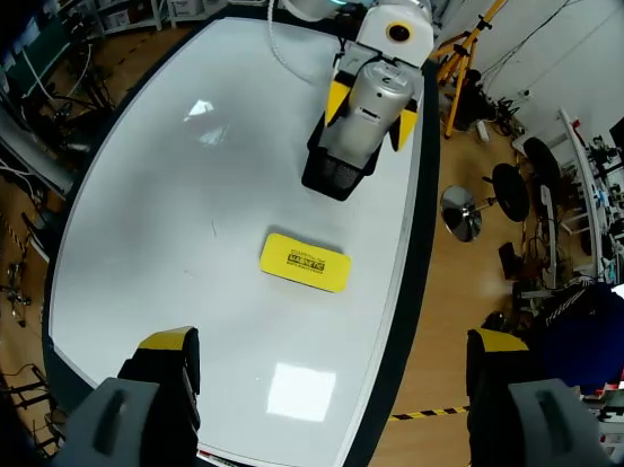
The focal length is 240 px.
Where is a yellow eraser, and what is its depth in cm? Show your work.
Location: (290, 258)
Endpoints: (263, 250), (347, 277)
Size in pixels = sqrt((347 - 263)^2 + (277 - 250)^2) = 88 px
Actual size: about 10.9 cm
Distance from the camera = focal length * actual size / size in pixels = 240 * 10.9 / 88 = 29.7 cm
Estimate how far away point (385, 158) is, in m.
0.386
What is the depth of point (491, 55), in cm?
144.2
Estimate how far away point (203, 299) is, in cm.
26.9
